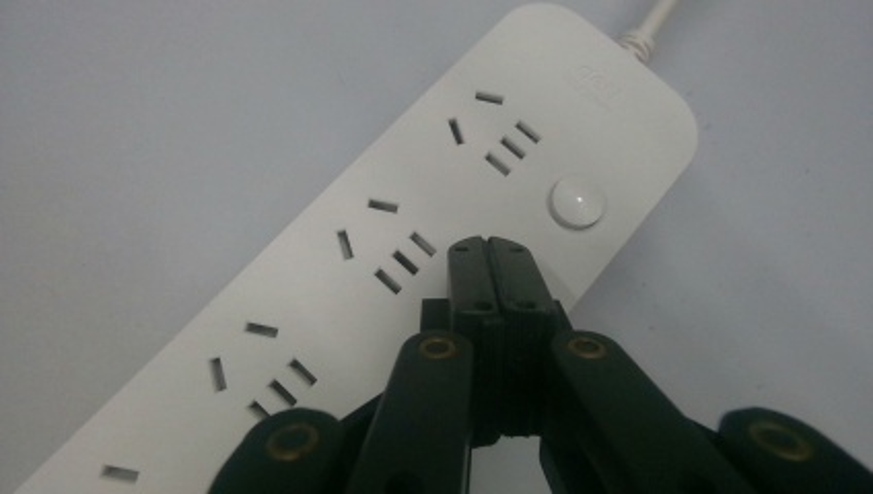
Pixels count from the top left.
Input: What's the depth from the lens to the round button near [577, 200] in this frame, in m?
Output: 0.12
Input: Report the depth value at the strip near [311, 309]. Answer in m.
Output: 0.11
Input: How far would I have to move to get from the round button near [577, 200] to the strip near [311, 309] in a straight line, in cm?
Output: 7
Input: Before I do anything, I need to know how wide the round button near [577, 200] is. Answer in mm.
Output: 15
